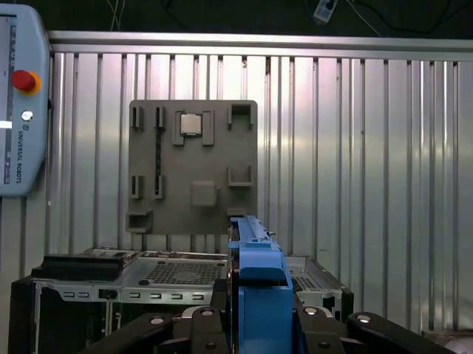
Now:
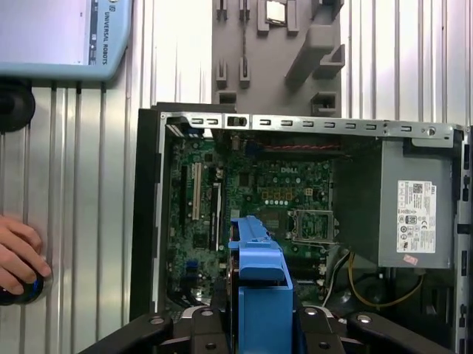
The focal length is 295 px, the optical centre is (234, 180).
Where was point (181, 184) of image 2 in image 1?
hidden
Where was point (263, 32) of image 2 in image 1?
[178, 145]
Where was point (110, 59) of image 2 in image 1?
[24, 178]
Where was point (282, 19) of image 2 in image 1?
[197, 131]
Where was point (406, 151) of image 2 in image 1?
hidden
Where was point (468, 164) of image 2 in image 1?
hidden
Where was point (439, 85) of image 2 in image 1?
[357, 192]
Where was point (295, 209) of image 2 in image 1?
hidden
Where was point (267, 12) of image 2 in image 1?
[182, 126]
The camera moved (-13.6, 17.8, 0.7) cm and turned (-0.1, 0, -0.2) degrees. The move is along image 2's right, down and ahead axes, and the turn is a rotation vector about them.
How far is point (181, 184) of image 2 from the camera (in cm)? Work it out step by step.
Same point in image 1: hidden, so can't triangulate
Estimated depth ~ 44.5 cm
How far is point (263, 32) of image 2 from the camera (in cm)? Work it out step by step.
Same point in image 1: (178, 145)
Lens distortion: small
Without the rotation = (178, 145) rotated by (0.1, 0, 0.2) degrees = (178, 144)
Shift in y = 144 - 32 = 112 px
Pixels from centre = 144 - 180 = -36 px
Depth = (focal length * move down - pixels from centre * move ahead) / shift = (295 * 17.8 - (-36) * 0.7) / 112 = (5251 - (-25.2)) / 112 = 5276.2 / 112 = 47.1 cm
